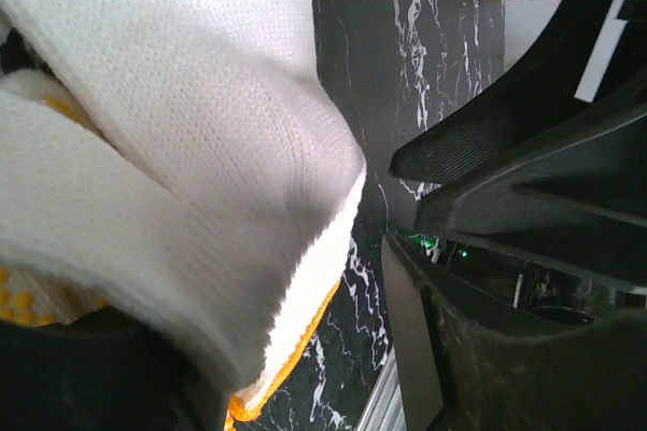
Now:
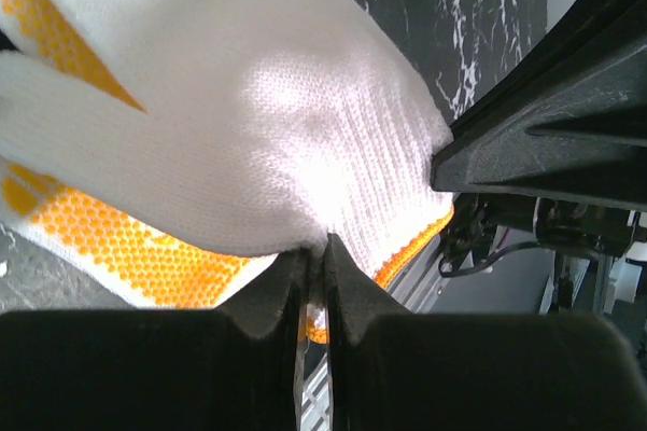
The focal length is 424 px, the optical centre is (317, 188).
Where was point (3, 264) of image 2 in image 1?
out of view
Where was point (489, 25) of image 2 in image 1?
[453, 81]
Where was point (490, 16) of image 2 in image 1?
[453, 71]
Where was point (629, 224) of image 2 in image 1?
hidden
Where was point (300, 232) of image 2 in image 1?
moved
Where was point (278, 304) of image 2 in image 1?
on the gripper
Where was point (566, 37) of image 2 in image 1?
moved
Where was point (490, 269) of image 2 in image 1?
hidden
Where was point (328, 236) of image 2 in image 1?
moved
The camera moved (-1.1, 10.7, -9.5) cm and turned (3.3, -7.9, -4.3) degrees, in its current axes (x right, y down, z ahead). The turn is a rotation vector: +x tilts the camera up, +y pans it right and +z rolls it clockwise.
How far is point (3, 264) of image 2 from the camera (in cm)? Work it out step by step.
In image 1: out of view, so can't triangulate
Depth by eye ≈ 14.9 cm
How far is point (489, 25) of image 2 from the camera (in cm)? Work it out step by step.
In image 1: (453, 81)
Lens distortion: small
Without the rotation = (453, 81) rotated by (-3.3, 7.9, 4.3) degrees = (526, 114)
Parallax in y = 114 - 25 = 89 px
Pixels from centre = 114 - 188 = -74 px
Depth = (focal length × move down - pixels from centre × move ahead) / parallax = (424 × 10.7 - (-74) × (-9.5)) / 89 = (4536.8 - 703) / 89 = 3833.8 / 89 = 43.1 cm
